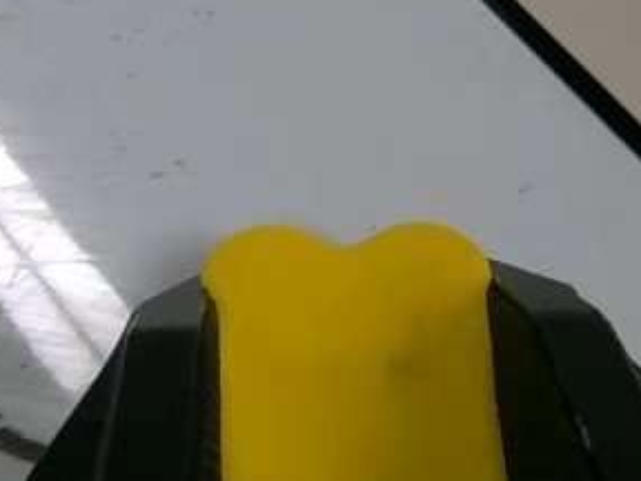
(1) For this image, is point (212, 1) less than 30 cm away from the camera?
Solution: Yes
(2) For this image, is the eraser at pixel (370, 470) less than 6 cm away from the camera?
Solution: No
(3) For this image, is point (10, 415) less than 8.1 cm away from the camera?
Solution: No
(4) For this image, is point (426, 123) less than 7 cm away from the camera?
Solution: No
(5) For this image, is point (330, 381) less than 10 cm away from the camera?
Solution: Yes
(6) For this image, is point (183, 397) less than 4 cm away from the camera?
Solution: No
